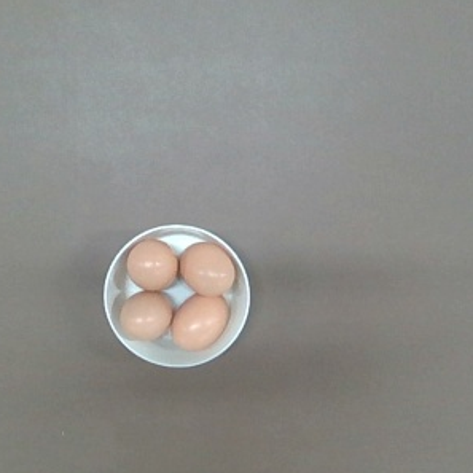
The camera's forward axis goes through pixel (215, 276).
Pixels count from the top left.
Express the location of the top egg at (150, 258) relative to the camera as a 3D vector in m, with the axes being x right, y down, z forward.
(-0.052, -0.014, 0.495)
